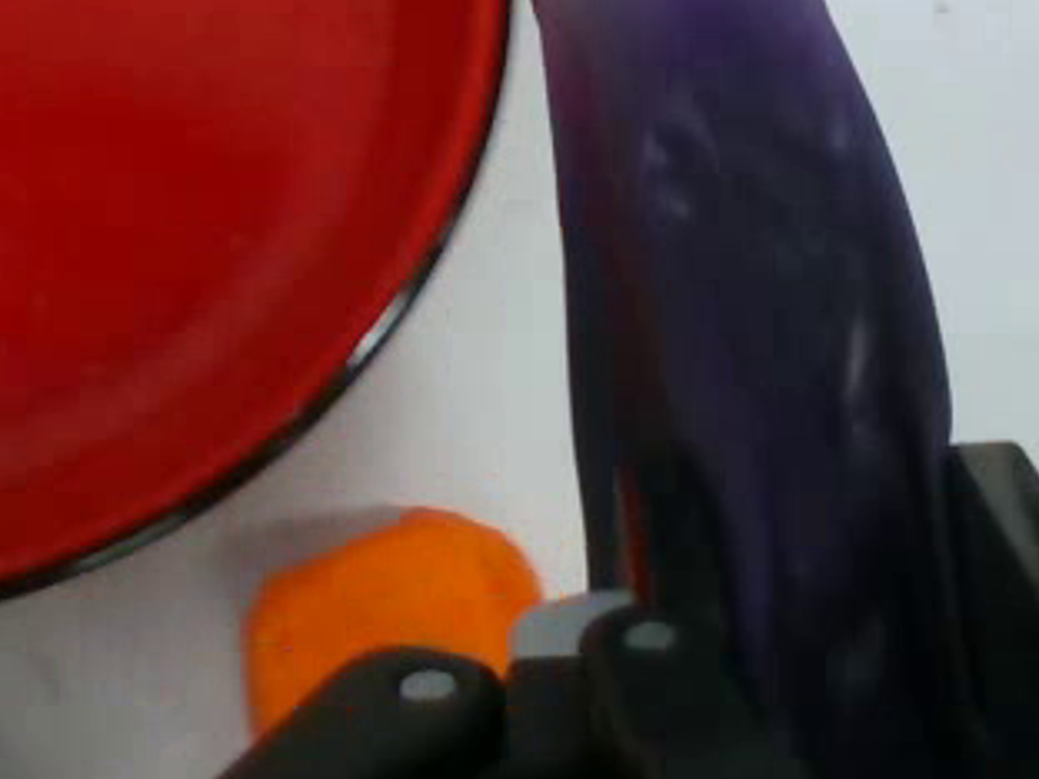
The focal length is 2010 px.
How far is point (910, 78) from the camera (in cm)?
42.8
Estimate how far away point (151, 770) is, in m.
0.39
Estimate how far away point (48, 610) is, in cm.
38.9
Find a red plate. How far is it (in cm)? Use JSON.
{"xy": [44, 151], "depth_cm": 40.3}
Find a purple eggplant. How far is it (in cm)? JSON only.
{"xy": [760, 384], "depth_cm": 18.4}
